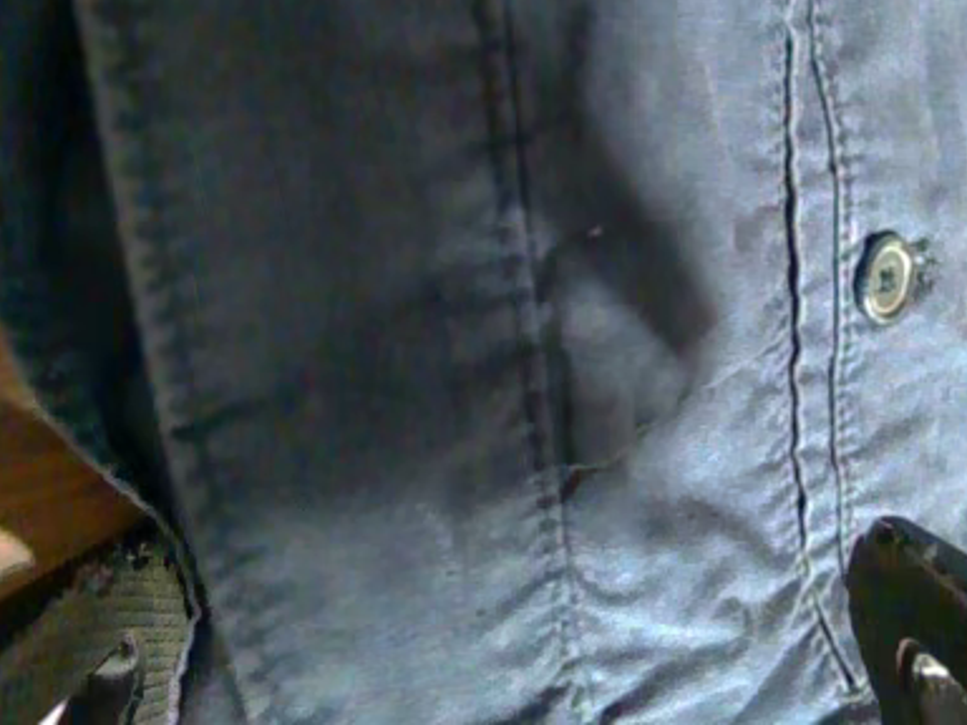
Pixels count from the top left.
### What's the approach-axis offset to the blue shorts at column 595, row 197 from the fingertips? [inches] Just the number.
0.8

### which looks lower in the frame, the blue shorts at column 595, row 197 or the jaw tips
The jaw tips

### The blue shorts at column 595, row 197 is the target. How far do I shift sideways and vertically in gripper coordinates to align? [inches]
0.4 to the right, then 1.5 up

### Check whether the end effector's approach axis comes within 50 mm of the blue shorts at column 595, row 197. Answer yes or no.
Yes

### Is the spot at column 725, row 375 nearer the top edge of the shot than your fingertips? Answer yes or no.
Yes

